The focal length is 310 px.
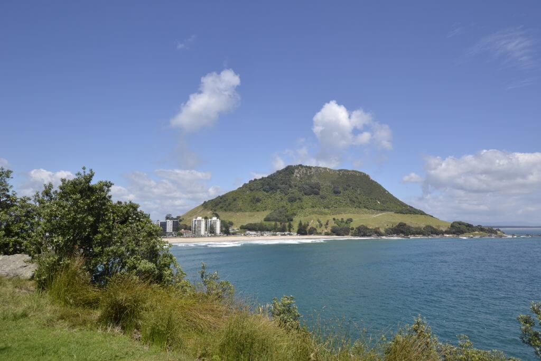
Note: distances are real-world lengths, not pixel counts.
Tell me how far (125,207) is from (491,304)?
102 ft

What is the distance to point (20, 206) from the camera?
44.3 feet

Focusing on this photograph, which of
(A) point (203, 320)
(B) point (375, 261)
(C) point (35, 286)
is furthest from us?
(B) point (375, 261)

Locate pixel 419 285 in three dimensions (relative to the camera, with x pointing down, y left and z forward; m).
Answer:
(12.11, -17.28, 36.44)

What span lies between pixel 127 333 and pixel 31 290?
4.14 meters

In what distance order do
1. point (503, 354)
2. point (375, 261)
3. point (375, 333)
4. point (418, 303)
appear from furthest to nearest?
point (375, 261)
point (418, 303)
point (375, 333)
point (503, 354)

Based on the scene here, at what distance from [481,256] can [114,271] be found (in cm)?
7975

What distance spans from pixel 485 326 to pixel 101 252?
2463cm

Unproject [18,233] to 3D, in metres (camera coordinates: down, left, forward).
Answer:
(2.22, 10.48, 13.10)

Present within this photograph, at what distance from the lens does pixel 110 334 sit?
647cm

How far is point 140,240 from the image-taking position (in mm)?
11617

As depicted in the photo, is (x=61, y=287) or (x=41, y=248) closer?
(x=61, y=287)

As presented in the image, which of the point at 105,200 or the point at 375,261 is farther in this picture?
the point at 375,261

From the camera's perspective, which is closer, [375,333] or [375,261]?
[375,333]

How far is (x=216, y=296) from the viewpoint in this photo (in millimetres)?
9352

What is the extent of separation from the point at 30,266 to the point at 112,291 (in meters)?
5.71

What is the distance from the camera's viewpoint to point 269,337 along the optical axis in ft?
19.1

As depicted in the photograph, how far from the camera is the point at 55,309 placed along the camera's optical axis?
7.14 meters

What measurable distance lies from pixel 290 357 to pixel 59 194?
950 cm

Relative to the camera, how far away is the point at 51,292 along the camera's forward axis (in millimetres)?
7746

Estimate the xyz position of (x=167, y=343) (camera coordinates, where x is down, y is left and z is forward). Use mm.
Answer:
(3322, 2102, 6406)

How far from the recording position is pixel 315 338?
6.71 metres

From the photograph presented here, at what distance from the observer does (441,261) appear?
5962 cm
